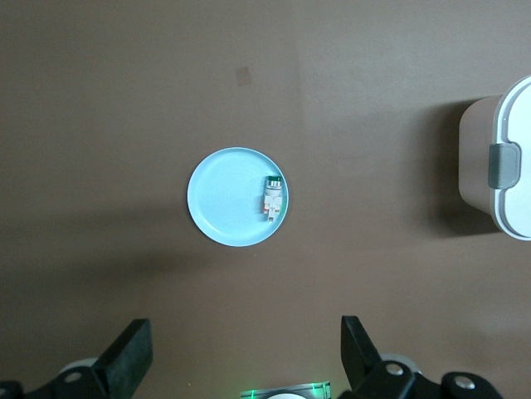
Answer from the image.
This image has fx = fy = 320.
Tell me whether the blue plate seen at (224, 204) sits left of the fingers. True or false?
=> true
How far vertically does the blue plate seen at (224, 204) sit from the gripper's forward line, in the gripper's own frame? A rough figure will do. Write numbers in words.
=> up by two centimetres
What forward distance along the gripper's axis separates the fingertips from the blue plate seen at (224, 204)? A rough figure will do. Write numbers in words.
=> forty-four centimetres
